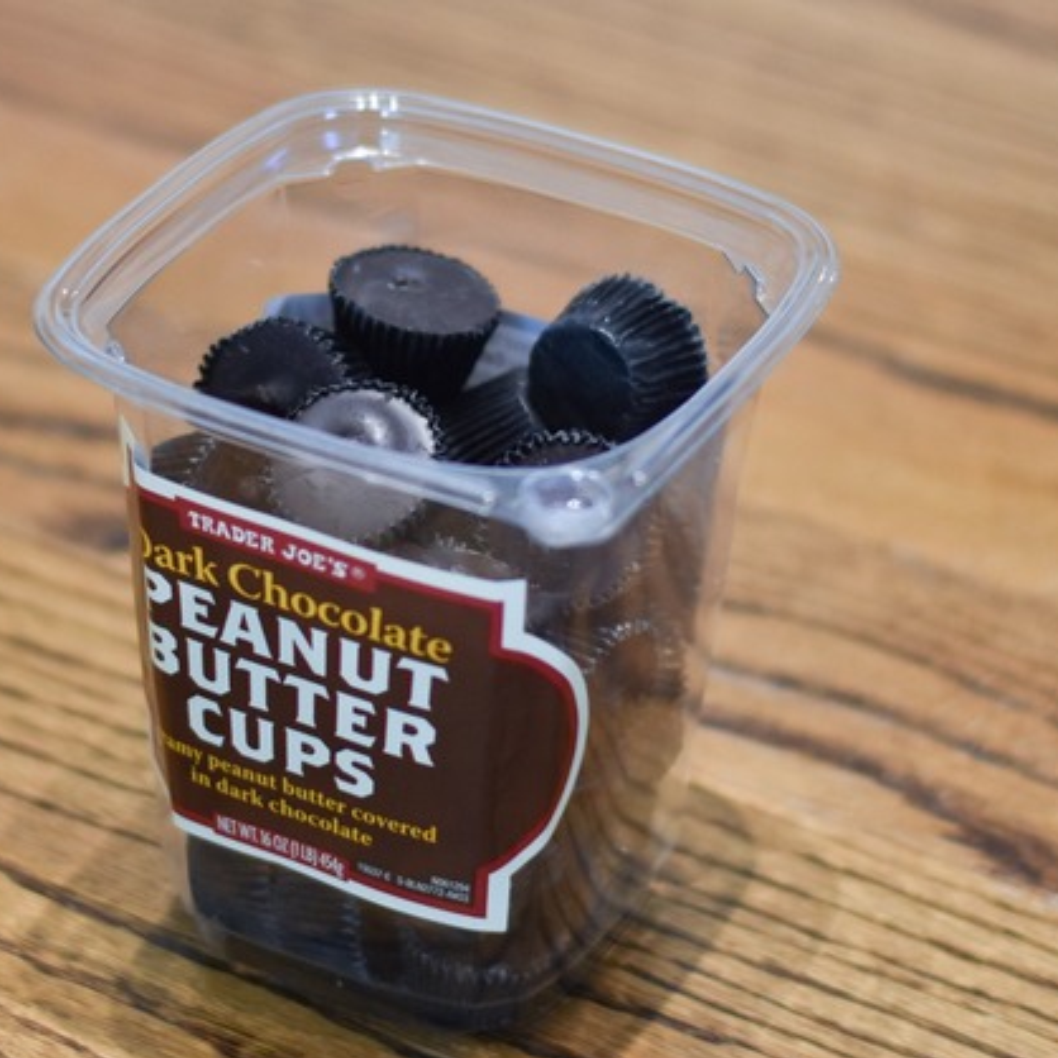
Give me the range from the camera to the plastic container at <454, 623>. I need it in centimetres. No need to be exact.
50cm
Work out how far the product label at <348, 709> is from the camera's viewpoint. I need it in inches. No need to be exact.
20in
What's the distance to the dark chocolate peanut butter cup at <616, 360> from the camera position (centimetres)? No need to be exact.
54cm
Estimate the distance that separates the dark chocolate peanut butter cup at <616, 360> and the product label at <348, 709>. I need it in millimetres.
75mm
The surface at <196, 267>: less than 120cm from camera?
yes
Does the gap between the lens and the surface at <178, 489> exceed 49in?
no
